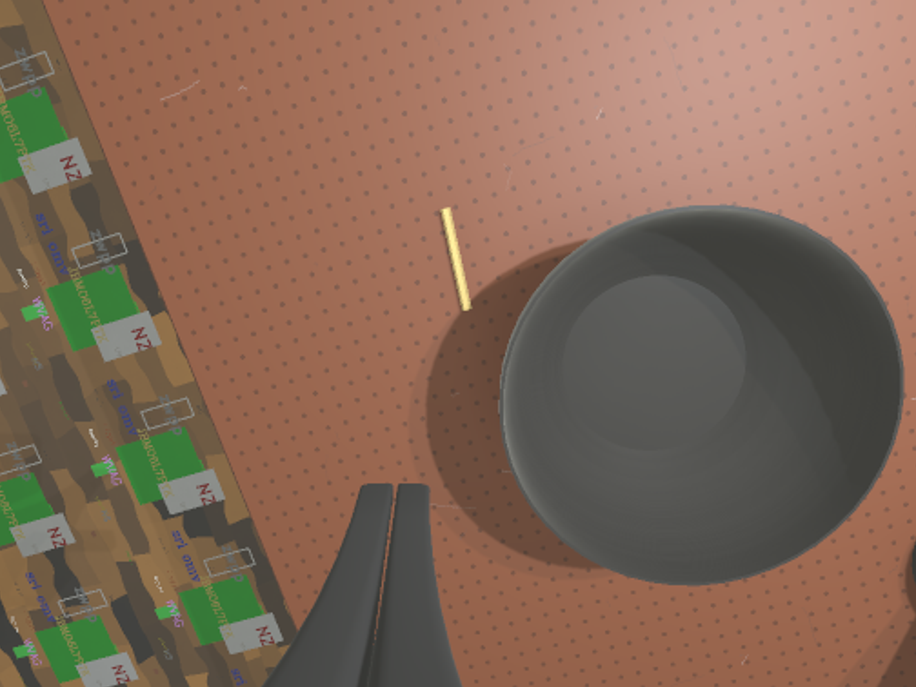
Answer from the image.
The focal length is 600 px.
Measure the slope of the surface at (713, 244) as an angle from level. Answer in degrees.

about 52 degrees

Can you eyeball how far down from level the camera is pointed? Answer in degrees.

about 76 degrees

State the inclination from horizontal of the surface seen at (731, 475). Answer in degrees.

about 49 degrees

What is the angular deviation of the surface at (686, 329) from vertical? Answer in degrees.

about 90 degrees

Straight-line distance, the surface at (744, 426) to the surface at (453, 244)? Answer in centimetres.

about 17cm

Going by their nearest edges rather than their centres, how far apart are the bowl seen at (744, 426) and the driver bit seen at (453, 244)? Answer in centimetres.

about 4cm

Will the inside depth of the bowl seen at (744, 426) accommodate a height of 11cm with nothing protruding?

no

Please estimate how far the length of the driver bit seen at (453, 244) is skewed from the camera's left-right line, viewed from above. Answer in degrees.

about 78 degrees

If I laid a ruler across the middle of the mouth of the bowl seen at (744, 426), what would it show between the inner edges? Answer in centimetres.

about 16cm

